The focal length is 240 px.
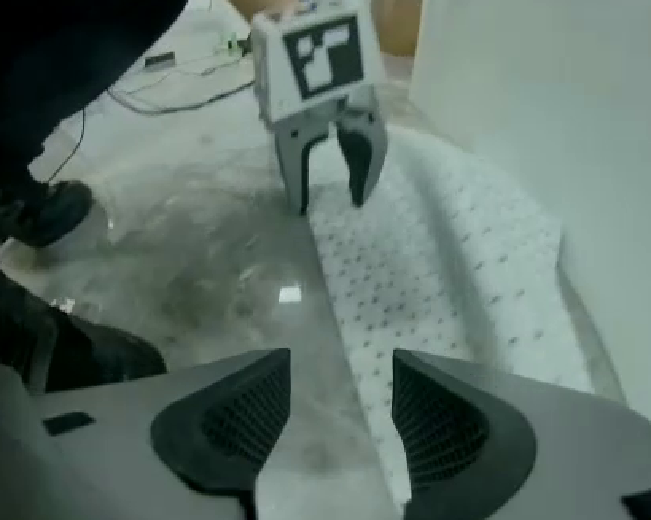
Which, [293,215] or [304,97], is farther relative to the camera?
[293,215]

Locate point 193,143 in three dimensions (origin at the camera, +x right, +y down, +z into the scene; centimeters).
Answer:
(-25.5, -21.6, 39.6)

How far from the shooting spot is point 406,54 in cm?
140.5

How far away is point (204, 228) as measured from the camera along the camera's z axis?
0.875 ft

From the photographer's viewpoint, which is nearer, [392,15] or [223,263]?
[223,263]

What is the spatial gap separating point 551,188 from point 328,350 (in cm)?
32.5

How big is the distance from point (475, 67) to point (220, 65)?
4.385ft

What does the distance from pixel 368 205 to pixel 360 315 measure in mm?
133

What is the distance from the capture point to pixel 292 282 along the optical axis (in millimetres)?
227

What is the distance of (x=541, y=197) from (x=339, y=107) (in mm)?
285

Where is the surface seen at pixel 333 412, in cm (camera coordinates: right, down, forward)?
(0.5, 11.3, 16.4)

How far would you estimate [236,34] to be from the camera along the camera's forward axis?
1.711 m

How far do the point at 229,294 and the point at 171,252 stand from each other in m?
0.096

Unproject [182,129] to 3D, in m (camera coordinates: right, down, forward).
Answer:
(-0.320, -0.279, 0.441)

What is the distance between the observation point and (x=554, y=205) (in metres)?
0.223

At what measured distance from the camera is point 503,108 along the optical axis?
27.2 centimetres

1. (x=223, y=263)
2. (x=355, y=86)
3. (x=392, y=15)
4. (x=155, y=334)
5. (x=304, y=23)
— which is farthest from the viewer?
(x=392, y=15)

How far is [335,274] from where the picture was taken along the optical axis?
22.8cm

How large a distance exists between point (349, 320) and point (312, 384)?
0.059 meters

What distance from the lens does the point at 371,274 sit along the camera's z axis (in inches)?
8.83

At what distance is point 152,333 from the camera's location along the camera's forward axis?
0.627ft

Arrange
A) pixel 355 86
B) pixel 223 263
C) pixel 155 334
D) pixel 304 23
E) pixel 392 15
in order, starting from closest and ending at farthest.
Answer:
pixel 304 23 → pixel 355 86 → pixel 155 334 → pixel 223 263 → pixel 392 15

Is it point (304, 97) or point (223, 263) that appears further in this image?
point (223, 263)
